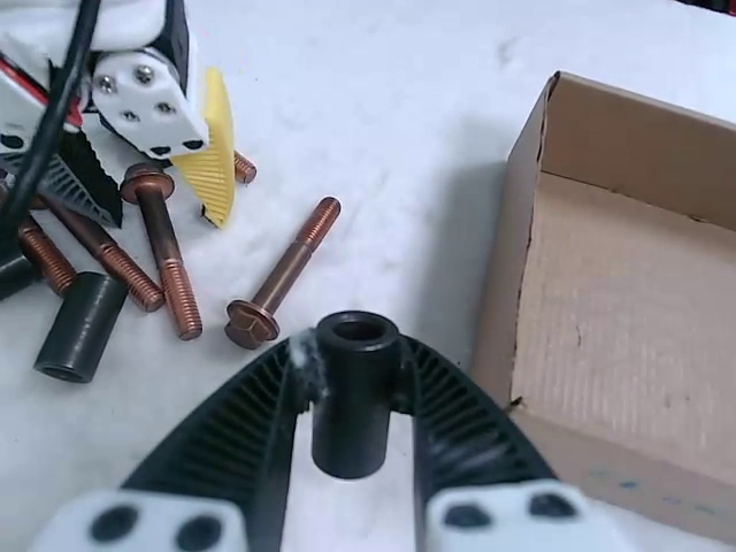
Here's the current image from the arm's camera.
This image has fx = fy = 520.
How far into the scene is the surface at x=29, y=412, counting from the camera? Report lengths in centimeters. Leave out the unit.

17.0

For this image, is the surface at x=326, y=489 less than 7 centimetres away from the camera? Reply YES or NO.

NO

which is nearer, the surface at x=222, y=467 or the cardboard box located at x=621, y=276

surface at x=222, y=467

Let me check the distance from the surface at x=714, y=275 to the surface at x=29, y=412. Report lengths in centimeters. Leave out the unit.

28.4

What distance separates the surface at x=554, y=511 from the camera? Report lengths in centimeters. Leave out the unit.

7.6

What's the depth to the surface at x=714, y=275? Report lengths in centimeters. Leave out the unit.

24.3

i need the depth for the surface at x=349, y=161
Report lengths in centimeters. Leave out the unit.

25.4

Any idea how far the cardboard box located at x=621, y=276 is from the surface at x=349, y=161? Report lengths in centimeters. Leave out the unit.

13.7

